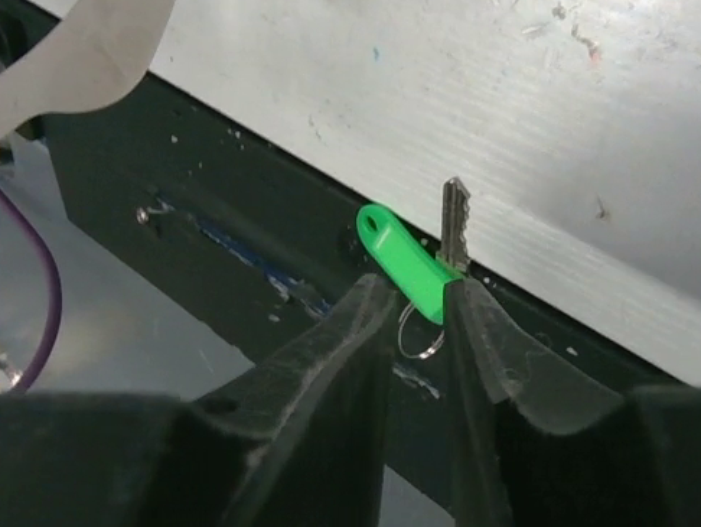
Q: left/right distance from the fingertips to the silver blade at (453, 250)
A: Looks like 11 mm right.
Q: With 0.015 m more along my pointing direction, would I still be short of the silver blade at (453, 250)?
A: yes
